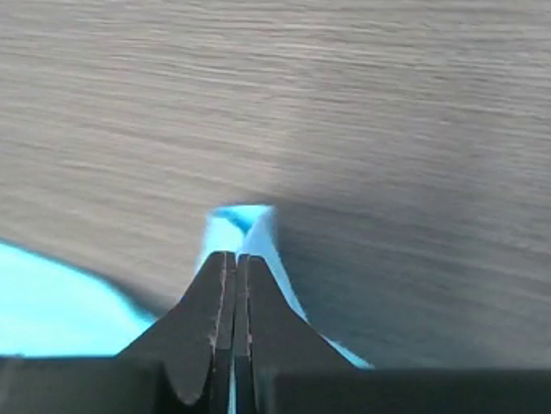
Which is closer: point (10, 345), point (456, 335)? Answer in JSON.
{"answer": "point (456, 335)"}

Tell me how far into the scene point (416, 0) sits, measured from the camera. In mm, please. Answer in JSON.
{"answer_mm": 284}

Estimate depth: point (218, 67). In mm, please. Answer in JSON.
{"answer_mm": 325}

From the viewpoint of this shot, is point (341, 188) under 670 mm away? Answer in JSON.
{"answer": true}

